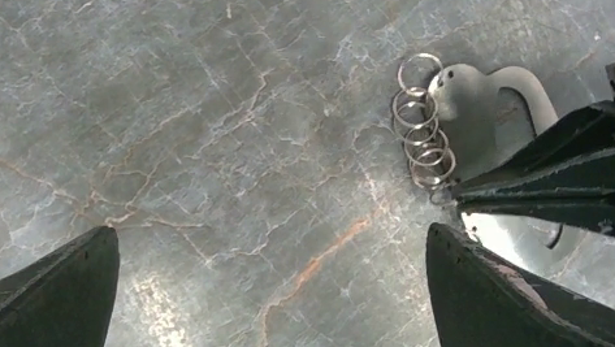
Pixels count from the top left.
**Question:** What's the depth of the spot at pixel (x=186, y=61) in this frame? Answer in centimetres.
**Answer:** 27.5 cm.

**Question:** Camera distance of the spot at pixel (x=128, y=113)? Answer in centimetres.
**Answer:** Around 27.0 cm.

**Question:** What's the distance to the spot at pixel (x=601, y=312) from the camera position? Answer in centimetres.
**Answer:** It's 9.3 cm away.

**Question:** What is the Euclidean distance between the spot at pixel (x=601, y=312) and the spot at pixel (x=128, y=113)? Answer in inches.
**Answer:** About 9.0 in apart.

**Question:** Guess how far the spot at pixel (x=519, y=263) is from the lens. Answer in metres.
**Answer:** It's about 0.344 m away.

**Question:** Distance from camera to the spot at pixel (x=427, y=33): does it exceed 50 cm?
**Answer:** nope

